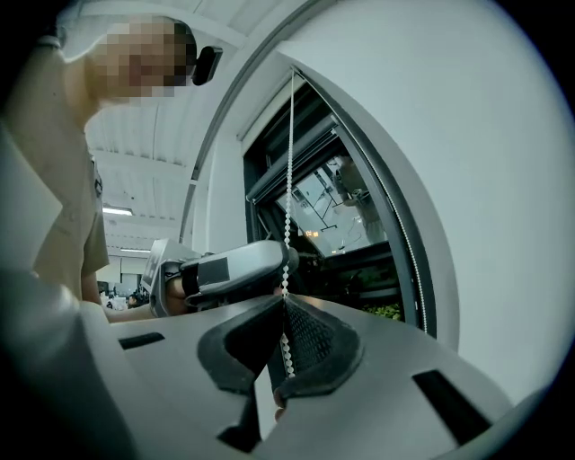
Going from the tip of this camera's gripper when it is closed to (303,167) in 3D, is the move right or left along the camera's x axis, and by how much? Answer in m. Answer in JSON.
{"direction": "right", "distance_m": 0.100}

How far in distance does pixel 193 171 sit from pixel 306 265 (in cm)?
199.3

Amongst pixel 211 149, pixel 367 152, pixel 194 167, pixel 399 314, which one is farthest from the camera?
pixel 194 167

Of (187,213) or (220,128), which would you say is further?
(187,213)

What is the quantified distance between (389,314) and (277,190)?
966 millimetres

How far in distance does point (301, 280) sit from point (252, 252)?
3.228 feet

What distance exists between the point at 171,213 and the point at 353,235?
3625 mm

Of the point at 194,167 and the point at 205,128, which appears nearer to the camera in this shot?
the point at 205,128

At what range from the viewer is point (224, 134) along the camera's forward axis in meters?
1.070

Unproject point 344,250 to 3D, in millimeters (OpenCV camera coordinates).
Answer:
(505, 175, 1098)

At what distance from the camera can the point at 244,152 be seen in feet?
3.517

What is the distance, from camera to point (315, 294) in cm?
99.2

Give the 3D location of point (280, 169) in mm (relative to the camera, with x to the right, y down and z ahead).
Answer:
(-25, -332, 711)

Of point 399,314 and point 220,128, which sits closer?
point 399,314

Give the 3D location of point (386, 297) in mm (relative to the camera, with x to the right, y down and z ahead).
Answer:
(552, 371, 594)

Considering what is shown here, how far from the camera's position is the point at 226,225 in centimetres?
80.5

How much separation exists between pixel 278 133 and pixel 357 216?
1053 millimetres

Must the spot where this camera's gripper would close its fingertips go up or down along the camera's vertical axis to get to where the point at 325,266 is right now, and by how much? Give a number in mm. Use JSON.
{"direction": "down", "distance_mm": 286}

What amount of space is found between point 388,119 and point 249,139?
1.204 meters

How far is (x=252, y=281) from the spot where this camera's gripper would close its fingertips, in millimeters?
24

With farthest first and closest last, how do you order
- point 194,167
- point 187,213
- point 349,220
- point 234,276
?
point 187,213 > point 194,167 > point 349,220 > point 234,276

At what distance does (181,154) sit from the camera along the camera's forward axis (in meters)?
1.467

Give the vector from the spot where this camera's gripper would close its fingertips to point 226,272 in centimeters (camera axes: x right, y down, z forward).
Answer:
(-4.4, -1.6, 0.4)

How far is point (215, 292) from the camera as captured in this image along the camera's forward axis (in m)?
0.110

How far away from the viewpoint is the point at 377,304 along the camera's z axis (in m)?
0.647

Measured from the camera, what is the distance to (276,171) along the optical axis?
73.3 cm

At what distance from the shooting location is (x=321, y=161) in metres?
0.635
